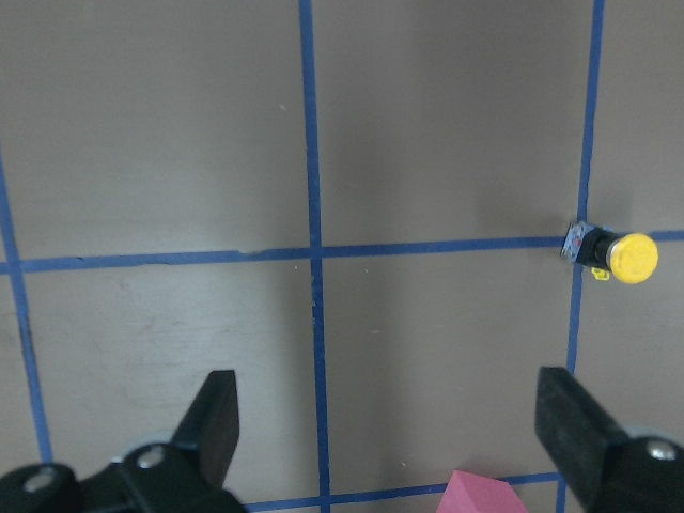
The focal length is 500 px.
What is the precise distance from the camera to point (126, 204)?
15.57 inches

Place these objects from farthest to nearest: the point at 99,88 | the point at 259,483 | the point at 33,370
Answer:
the point at 259,483, the point at 33,370, the point at 99,88

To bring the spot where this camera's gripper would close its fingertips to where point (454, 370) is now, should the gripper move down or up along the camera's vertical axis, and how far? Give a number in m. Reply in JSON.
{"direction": "down", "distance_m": 0.068}

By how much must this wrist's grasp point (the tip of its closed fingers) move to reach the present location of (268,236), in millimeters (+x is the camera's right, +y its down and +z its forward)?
(-79, -53, 256)

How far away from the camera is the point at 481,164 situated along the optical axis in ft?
1.40

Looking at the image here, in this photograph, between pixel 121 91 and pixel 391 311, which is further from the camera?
pixel 391 311

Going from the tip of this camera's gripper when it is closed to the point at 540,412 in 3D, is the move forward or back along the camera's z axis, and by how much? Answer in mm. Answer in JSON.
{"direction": "back", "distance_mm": 18}

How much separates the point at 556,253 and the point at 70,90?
1.385 ft

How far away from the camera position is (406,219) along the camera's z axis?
428 mm

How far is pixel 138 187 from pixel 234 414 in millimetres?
303

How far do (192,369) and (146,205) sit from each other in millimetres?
144

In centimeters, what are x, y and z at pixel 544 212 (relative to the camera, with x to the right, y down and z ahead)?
(17.2, -3.8, 44.3)

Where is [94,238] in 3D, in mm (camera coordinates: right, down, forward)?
(-204, -13, 397)

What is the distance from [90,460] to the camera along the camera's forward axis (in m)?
0.43

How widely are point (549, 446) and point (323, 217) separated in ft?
1.00

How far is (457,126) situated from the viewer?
16.46 inches

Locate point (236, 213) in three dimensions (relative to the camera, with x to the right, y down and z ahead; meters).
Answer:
(-0.093, -0.034, 0.408)

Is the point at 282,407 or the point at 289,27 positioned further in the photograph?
the point at 282,407

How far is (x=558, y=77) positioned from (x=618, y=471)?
1.302 feet

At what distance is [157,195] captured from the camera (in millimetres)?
397

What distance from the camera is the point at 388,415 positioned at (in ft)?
1.51

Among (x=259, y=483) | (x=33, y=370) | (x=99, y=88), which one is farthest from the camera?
(x=259, y=483)

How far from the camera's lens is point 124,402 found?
427mm

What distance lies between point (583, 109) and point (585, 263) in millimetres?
133

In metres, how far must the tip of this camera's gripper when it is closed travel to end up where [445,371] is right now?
0.32

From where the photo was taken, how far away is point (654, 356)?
48.7 centimetres

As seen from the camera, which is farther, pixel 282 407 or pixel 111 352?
pixel 282 407
